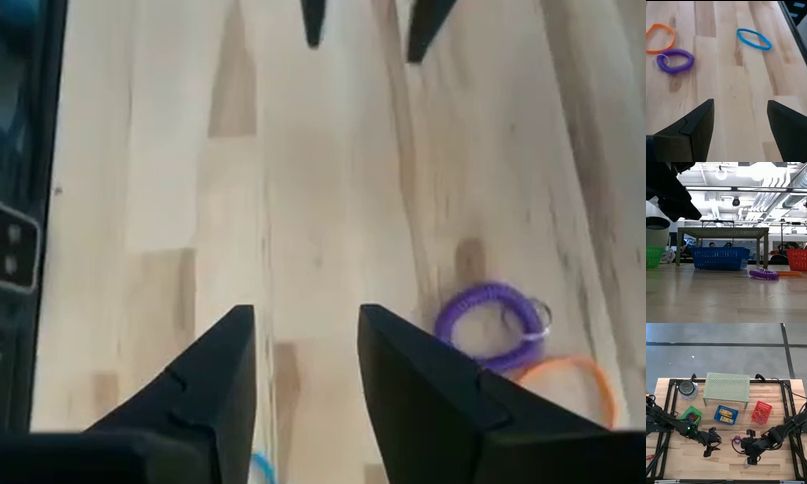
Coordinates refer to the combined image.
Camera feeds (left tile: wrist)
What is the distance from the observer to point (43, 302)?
289mm

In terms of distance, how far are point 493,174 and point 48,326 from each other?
27.3 centimetres

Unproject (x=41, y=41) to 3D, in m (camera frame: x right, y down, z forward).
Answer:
(-0.197, -0.141, 0.338)

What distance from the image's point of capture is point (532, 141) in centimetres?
31.1

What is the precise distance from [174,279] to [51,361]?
0.084 meters

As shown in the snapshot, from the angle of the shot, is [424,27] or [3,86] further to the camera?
[3,86]

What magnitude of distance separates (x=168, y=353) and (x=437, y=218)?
0.554 feet

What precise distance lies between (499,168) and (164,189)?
7.79 inches

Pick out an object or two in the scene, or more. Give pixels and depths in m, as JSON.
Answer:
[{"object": "coil", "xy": [491, 323], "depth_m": 0.284}]

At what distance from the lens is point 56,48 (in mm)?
336

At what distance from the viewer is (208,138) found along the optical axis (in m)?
0.316

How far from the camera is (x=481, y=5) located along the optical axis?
13.24 inches

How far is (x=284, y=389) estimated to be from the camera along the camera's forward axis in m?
0.275

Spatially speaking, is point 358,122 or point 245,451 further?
point 358,122

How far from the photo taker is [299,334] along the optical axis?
0.930 feet

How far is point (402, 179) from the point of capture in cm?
30.6

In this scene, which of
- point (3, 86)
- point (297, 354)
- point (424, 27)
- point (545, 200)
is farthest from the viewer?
point (3, 86)

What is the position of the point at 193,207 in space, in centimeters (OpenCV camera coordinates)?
(-7.9, -2.1, 30.4)
